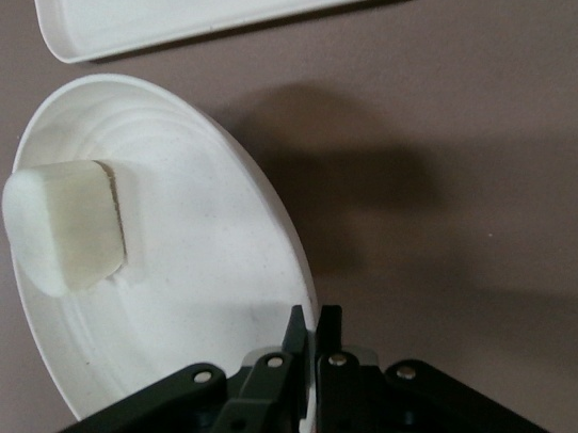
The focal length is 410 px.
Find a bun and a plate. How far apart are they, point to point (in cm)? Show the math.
Bun: pixel (66, 225), depth ≈ 19.6 cm
Plate: pixel (192, 272), depth ≈ 20.4 cm
Offset across the image ≈ 6.3 cm
Depth offset = 20.4 - 19.6 = 0.8 cm
Distance = √(offset across the image² + depth offset²) = √(6.3² + 0.8²) = 6.4 cm
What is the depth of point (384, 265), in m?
0.20
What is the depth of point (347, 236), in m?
0.20
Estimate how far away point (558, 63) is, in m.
0.15
